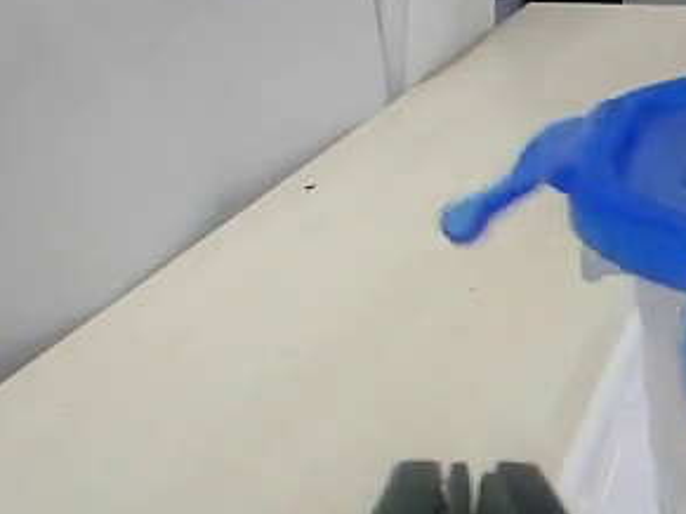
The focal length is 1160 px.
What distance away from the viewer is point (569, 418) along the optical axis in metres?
0.41

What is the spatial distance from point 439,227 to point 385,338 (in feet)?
0.36

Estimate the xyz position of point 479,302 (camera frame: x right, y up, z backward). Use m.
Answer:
(0.059, -0.020, -0.500)

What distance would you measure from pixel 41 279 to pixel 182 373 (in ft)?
0.29

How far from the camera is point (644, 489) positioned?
1.198 ft

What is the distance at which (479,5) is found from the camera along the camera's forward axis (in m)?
0.86

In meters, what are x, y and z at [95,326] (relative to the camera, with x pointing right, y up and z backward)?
(-0.108, -0.031, -0.529)

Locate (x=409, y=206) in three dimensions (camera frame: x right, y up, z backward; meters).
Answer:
(0.035, 0.027, -0.607)

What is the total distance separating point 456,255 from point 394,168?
12.7 cm

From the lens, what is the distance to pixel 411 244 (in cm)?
56.5

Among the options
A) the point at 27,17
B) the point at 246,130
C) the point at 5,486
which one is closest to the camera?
the point at 5,486

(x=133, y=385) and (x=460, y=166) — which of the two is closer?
(x=133, y=385)

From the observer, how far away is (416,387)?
445 millimetres

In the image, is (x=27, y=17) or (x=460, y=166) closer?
(x=27, y=17)

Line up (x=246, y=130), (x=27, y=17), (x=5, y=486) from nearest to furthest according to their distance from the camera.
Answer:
(x=5, y=486), (x=27, y=17), (x=246, y=130)

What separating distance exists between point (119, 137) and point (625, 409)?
280mm

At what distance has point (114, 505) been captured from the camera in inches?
16.00

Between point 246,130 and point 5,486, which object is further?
point 246,130

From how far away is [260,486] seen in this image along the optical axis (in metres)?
0.40

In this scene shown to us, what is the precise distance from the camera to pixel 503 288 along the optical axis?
508mm

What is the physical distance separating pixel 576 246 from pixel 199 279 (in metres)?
0.18

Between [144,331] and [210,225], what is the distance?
121 millimetres

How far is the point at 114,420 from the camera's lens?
1.493ft
